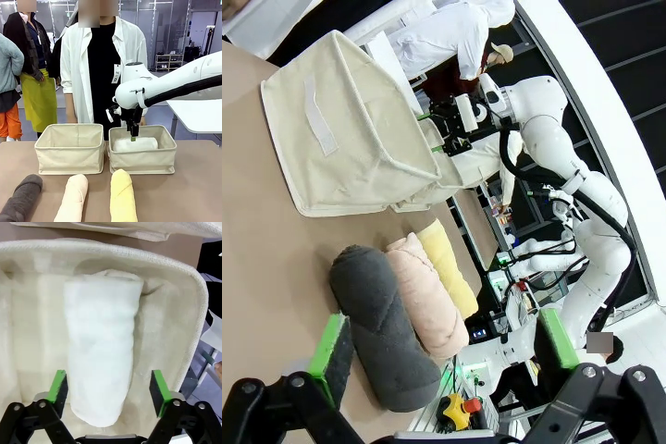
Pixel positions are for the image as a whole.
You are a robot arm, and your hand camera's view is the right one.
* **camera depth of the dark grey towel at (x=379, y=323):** 36 cm.
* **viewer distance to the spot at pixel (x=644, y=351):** 304 cm.
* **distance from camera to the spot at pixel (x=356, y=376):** 35 cm.
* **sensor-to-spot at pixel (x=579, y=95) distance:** 373 cm.
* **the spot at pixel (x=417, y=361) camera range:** 36 cm.
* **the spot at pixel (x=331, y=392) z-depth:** 10 cm.
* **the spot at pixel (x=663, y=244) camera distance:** 378 cm.
